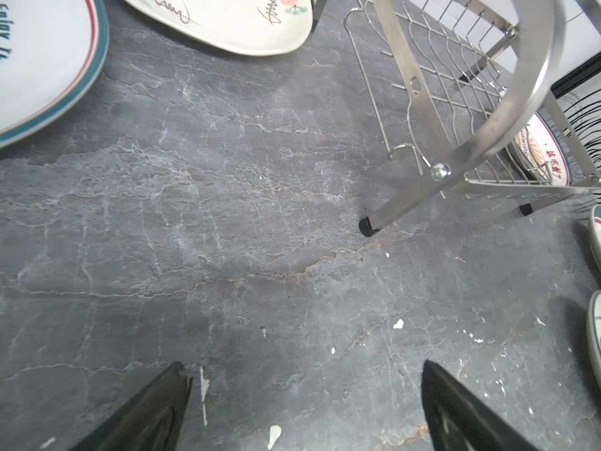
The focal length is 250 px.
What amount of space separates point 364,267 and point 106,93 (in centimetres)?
21.2

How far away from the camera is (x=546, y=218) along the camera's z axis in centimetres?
39.1

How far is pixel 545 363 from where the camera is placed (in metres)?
0.263

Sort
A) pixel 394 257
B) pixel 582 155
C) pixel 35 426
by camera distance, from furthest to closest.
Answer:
pixel 582 155, pixel 394 257, pixel 35 426

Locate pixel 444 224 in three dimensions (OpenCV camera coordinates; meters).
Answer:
(0.157, 0.000, 0.270)

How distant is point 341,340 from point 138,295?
12.7 cm

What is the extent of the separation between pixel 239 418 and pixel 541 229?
0.467 metres

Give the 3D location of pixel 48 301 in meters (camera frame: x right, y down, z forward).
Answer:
(-0.117, 0.033, 0.120)

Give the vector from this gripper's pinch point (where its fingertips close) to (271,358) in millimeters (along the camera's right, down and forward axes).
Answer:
(-18, 23, 58)

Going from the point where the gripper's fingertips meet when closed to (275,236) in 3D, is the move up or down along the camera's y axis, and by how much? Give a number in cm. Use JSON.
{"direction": "up", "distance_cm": 4.5}

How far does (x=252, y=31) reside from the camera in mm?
232

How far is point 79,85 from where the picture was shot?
0.450ft

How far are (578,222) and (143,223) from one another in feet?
2.172

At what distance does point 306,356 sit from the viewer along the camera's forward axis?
0.525 feet

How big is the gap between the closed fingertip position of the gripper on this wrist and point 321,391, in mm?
78

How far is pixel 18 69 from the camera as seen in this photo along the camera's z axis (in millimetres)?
143

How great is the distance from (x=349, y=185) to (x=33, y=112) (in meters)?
0.203

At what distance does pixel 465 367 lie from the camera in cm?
21.3

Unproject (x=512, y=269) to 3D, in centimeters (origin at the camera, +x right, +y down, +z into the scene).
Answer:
(25.6, 5.0, 29.8)

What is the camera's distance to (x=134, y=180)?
0.154m

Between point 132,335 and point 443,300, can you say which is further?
point 443,300

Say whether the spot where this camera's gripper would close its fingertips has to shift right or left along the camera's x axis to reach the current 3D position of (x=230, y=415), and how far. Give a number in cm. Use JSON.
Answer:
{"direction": "left", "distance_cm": 3.8}

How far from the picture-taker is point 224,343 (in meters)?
0.144

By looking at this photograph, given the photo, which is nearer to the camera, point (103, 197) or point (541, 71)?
point (541, 71)

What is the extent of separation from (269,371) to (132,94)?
0.189 metres

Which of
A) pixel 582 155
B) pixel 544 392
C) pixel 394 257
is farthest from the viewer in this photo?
pixel 582 155

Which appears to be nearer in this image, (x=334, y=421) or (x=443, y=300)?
(x=334, y=421)
